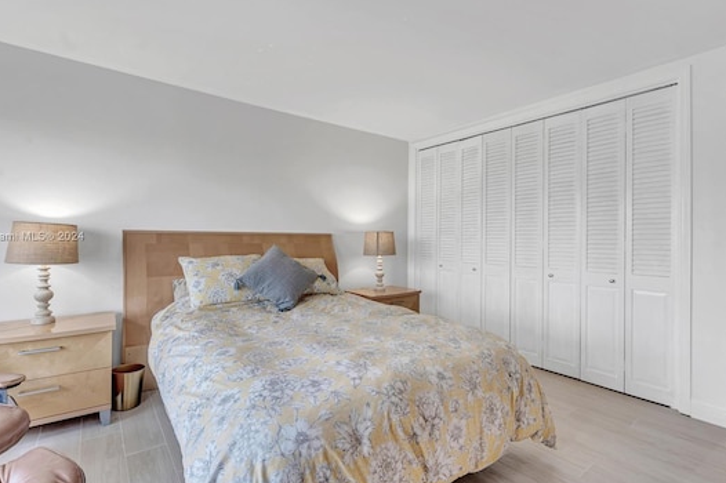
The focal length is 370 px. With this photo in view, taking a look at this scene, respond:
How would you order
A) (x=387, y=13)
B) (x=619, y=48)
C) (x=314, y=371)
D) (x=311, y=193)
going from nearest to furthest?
(x=314, y=371) < (x=387, y=13) < (x=619, y=48) < (x=311, y=193)

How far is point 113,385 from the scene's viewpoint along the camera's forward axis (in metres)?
2.56

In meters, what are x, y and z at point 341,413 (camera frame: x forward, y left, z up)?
(1.32, 0.08, -0.61)

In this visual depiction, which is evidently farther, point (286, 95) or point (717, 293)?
point (286, 95)

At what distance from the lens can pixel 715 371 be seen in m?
2.56

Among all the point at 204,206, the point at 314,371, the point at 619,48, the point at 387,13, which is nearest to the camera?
the point at 314,371

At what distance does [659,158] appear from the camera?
2825mm

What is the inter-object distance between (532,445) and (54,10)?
12.5 ft

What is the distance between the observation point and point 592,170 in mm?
3166

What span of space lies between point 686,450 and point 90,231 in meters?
4.20

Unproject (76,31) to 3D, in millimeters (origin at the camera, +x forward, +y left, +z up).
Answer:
(2275, 1835, 1345)

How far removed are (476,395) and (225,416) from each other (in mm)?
1119

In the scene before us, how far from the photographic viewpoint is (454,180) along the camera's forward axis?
4.30 meters

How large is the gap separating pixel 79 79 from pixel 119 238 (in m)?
1.22

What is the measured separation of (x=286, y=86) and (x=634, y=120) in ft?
9.15

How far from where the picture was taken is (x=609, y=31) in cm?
234

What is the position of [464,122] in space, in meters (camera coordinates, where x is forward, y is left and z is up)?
(4.01, -1.08, 1.29)

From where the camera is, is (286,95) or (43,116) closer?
(43,116)

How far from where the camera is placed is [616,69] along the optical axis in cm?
285

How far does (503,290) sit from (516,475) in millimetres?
2089

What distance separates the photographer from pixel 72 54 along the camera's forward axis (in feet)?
8.45

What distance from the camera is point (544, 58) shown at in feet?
8.75

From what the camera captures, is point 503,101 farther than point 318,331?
Yes
